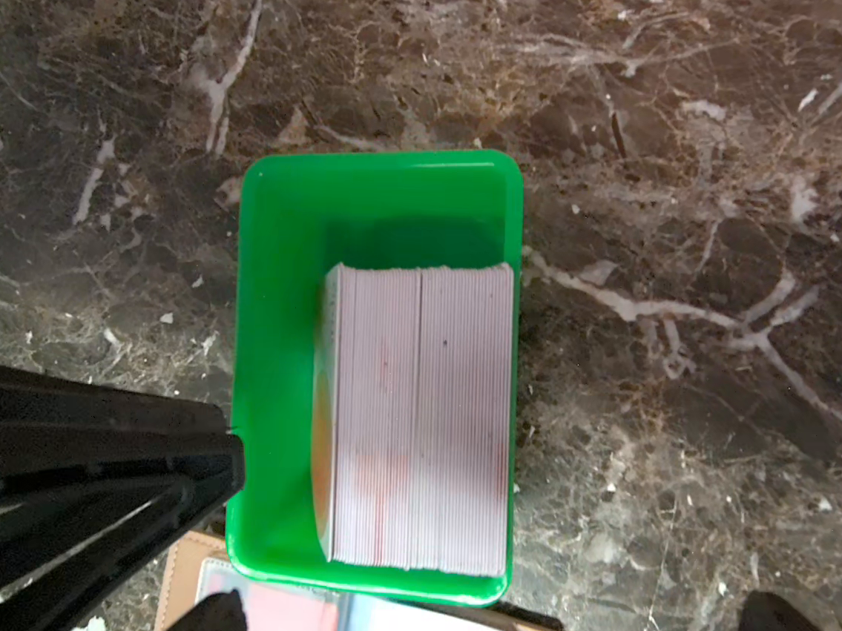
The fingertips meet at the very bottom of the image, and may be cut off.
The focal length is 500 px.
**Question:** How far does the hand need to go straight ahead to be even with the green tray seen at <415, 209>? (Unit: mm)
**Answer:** About 123 mm

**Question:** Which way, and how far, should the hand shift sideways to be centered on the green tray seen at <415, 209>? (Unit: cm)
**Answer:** Left by 2.8 cm

